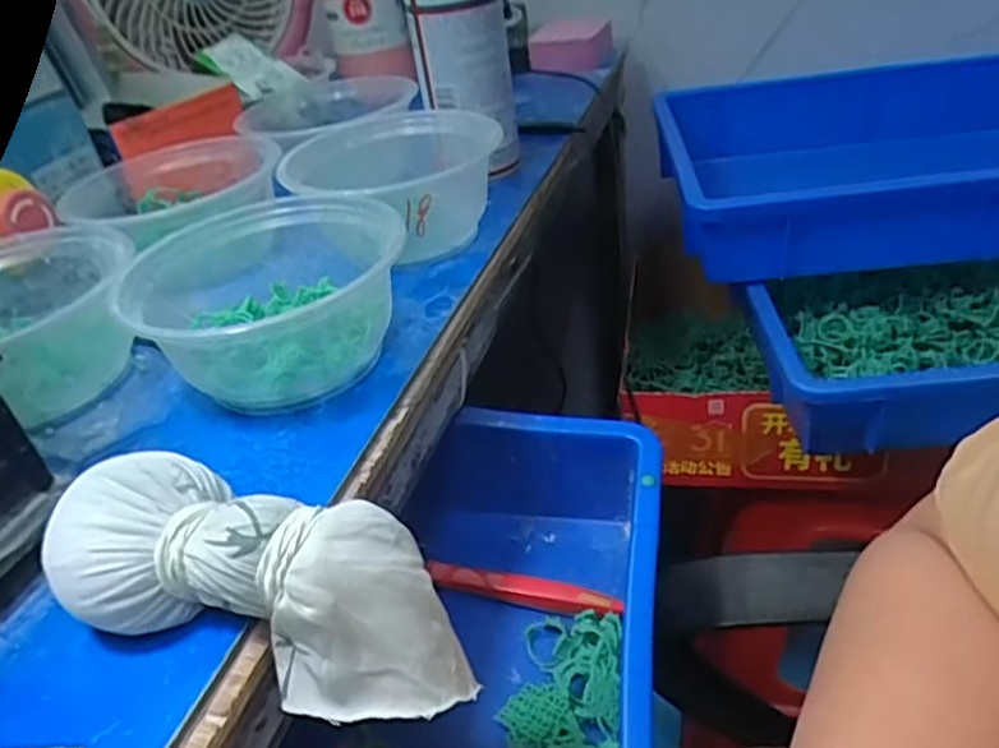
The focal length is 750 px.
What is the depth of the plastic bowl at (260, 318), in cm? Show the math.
Edge pixels: (114, 304), (392, 304)
Actual span ≈ 13.8 cm
Span in pixels = 392 − 114 = 278 px
Distance = focal length × actual span ÷ span in pixels = 750 × 13.8 ÷ 278 = 37.2 cm
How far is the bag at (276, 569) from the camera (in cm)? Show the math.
Edge pixels: (41, 555), (469, 662)
Actual span ≈ 14.5 cm
Span in pixels = √((469 − 41)² + (662 − 555)²) = 441 px
Distance = focal length × actual span ÷ span in pixels = 750 × 14.5 ÷ 441 = 24.7 cm
